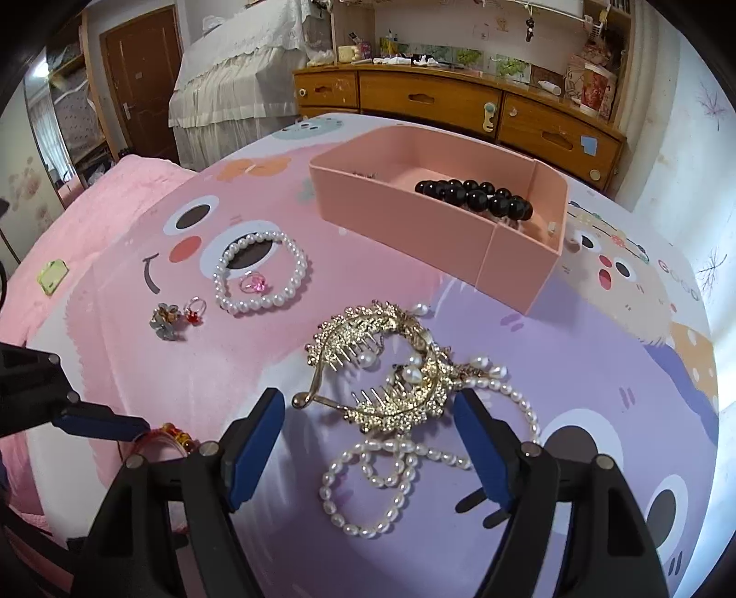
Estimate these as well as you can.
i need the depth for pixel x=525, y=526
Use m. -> 0.041 metres
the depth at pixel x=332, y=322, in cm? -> 14.7 centimetres
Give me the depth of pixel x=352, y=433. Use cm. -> 11.7 centimetres
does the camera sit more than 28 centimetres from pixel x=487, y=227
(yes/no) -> no
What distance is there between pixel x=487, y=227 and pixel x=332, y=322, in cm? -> 9.4 centimetres
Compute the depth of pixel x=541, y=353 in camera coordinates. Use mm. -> 135 millimetres
